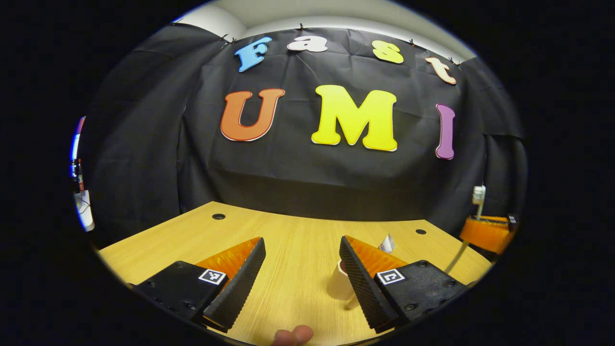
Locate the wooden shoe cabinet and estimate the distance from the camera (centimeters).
This image doesn't seem to have a wooden shoe cabinet in it.
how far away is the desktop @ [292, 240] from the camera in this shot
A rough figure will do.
about 52 centimeters
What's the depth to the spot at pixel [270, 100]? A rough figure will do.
about 72 centimeters
